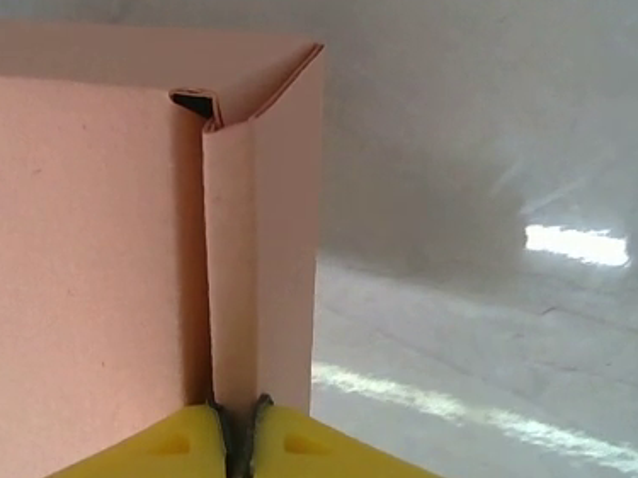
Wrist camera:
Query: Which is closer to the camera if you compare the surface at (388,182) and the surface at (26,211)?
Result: The surface at (26,211) is nearer the lens.
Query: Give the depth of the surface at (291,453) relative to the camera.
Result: The camera is 7.7 cm from the surface at (291,453).
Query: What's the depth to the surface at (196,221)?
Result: It's roughly 7.9 cm from the lens.
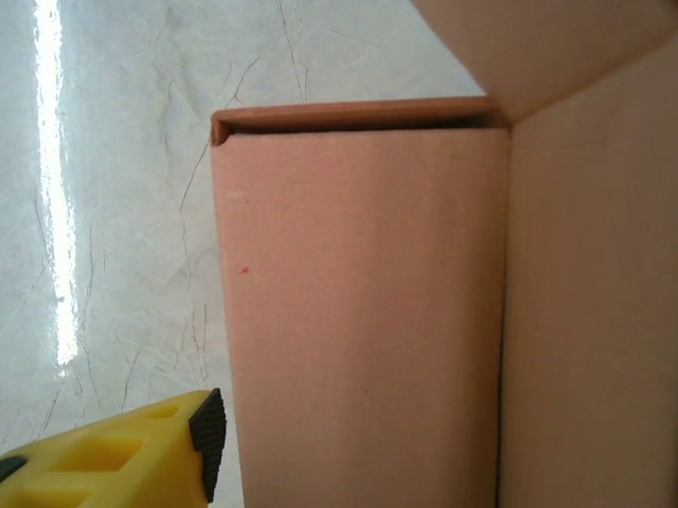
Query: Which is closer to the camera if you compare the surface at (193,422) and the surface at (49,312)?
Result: The surface at (193,422) is nearer the lens.
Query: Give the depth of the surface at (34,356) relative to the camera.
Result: The camera is 15.3 cm from the surface at (34,356).
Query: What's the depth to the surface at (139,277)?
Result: It's roughly 15.3 cm from the lens.
